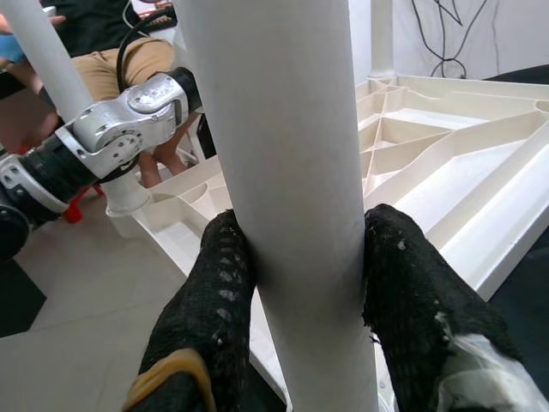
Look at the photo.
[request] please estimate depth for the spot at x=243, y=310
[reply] I'd say 6.8 cm.
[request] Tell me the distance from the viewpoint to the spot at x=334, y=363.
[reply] Depth: 9.6 cm.
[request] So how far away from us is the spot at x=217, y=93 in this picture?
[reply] Maybe 6.7 cm.
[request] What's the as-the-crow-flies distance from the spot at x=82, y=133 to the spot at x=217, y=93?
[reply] Roughly 28.1 cm in a straight line.
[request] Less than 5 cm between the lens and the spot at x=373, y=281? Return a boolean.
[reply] false
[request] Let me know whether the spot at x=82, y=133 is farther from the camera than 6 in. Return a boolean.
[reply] true
